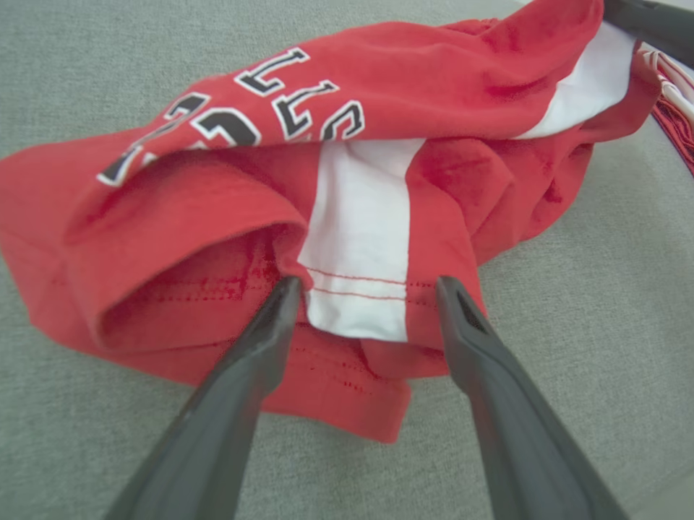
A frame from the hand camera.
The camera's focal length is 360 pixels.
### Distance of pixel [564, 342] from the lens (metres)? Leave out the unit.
0.163

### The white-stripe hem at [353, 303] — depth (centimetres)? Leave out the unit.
10.0

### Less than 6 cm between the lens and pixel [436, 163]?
No.

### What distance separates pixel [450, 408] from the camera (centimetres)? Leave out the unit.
13.4

